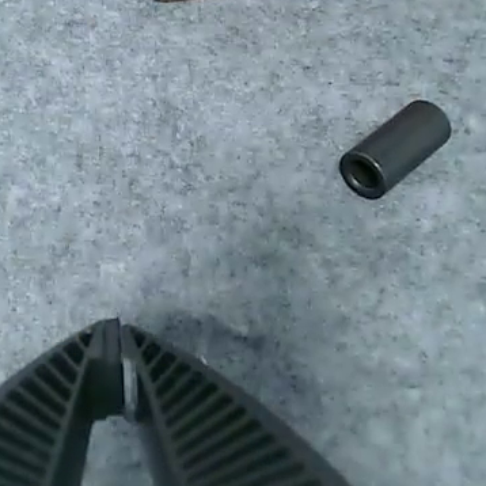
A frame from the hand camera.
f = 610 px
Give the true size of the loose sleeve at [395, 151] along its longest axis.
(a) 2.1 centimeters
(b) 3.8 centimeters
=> b
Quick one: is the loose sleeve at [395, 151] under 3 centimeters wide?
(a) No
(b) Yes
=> b
